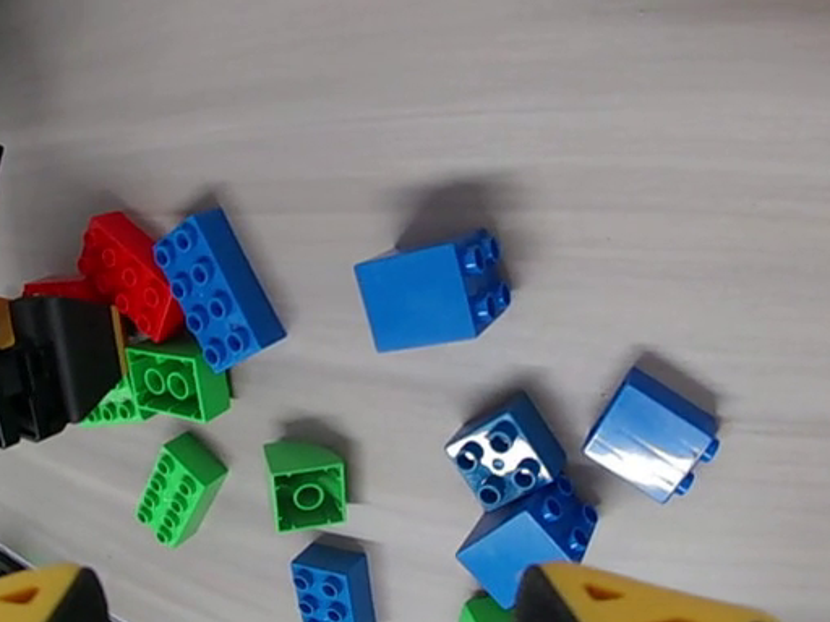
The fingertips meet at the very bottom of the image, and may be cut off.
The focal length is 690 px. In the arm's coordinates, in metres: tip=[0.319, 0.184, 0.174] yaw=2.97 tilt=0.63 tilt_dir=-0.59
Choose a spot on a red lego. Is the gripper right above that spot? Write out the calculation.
Red lego: pixel (115, 261)
Where the gripper would land: (589, 315)
Gap right in the image: about -0.213 m
Gap up in the image: about -0.001 m
Image right, in the arm's axes = (cos(yaw), sin(yaw)) = (cos(2.97), sin(2.97)) = (-0.985, 0.171)
Image up, in the arm's axes = (-sin(yaw), cos(yaw)) = (-0.171, -0.985)
Move = gap right * image right + gap up * image up = -0.213 * (-0.985, 0.171) + (-0.001) * (-0.171, -0.985) = (0.210, -0.035) m
New position = tip + move = (0.319, 0.184) + (0.210, -0.035) = (0.529, 0.149) m
Length of the move = sqrt(0.210^2 + (-0.035)^2) = 0.213 m
Lined up (within 0.02 m)? 0.213 >= 0.02, so no
